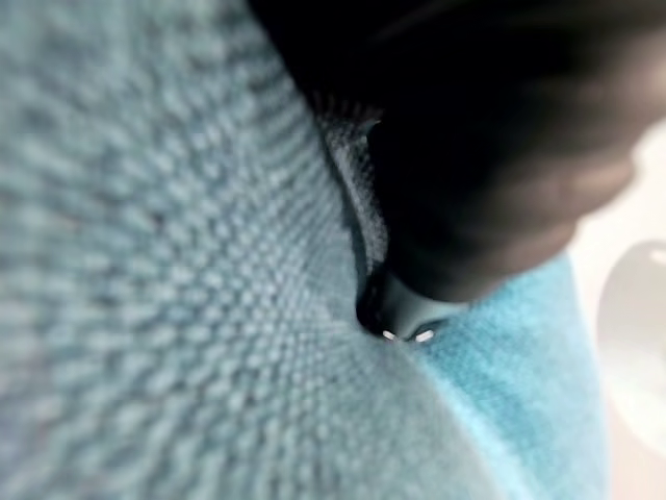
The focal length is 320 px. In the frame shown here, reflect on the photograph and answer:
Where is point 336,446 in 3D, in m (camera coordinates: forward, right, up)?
(0.059, 0.000, -0.032)

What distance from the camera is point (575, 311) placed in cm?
12.0

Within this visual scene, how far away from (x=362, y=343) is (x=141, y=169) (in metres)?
0.058

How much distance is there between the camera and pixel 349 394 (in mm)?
67

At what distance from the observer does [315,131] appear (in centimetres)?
6.7

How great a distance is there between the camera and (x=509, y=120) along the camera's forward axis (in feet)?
0.163

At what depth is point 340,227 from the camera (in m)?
0.075

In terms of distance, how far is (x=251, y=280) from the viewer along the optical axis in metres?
0.054

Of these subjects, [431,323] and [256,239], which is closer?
[256,239]

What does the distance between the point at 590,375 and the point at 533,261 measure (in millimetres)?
88

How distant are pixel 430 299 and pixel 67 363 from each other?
7.0 centimetres

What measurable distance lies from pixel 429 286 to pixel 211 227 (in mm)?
52

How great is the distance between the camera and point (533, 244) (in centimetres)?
6.6

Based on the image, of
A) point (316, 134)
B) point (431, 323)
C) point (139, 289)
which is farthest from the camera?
point (431, 323)

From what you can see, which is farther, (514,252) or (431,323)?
(431,323)

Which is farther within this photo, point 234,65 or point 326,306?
point 326,306

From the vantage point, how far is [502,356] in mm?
94

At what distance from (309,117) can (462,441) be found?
0.282 feet

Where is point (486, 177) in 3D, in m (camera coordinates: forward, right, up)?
(0.056, 0.025, 0.016)

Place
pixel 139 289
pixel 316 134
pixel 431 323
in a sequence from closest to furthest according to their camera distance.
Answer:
pixel 139 289
pixel 316 134
pixel 431 323

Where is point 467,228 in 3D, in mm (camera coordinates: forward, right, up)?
(65, 25, 8)

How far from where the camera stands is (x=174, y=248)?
0.153 ft
